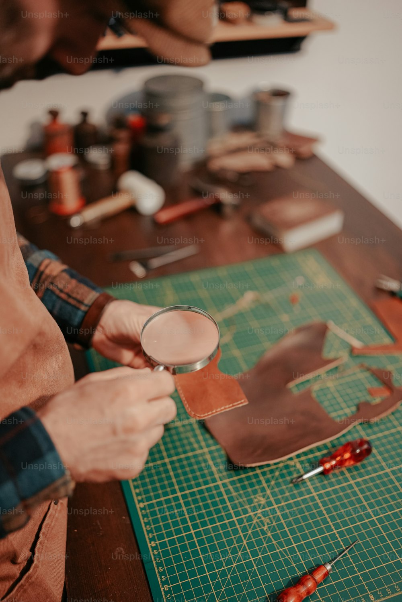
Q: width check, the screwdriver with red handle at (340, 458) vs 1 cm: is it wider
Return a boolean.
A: true
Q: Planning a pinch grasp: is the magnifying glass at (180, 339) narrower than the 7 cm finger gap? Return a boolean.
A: false
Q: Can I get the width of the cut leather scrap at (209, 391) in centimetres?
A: 9.0
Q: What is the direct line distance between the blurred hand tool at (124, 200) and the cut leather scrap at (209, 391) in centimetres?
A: 62.9
